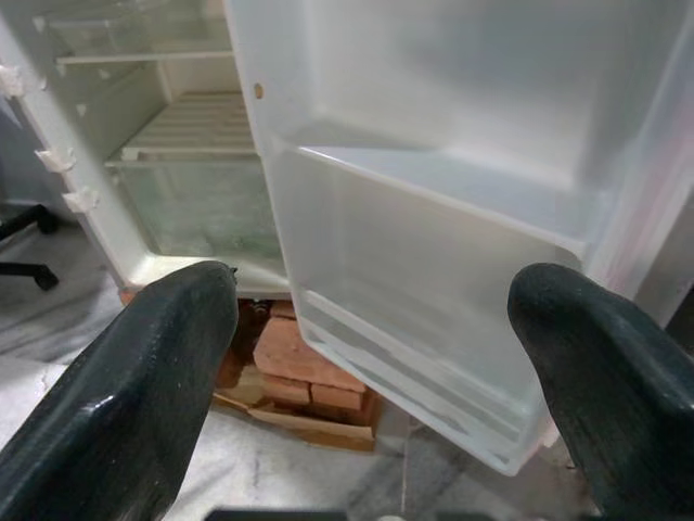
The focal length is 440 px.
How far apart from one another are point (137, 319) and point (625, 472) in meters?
0.078

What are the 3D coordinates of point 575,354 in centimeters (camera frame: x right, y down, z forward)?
(4.0, 1.7, 7.9)

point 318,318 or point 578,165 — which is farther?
point 318,318

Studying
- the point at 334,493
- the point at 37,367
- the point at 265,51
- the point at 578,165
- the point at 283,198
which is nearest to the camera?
the point at 578,165

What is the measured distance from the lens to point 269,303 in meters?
0.889

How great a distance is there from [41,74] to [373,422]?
0.799 metres

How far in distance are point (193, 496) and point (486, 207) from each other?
2.437ft

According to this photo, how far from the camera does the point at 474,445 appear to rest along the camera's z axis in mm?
548

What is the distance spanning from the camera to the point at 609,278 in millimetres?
322

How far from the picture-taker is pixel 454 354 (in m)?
0.544

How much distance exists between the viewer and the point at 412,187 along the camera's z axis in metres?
0.396

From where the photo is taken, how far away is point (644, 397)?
0.062m

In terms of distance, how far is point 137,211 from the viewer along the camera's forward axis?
33.97 inches

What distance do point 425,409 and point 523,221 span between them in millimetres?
342

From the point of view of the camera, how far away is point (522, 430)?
500 mm

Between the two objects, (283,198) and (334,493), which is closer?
(283,198)

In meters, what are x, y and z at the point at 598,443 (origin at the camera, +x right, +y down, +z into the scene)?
(0.041, 0.030, 0.073)

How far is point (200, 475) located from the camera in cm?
81.4

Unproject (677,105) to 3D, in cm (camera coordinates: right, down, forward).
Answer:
(17.7, -8.5, 24.0)

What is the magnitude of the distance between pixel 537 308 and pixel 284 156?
0.423m

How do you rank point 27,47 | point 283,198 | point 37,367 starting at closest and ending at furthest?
1. point 283,198
2. point 27,47
3. point 37,367

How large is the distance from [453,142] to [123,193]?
0.669m

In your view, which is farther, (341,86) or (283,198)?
(283,198)
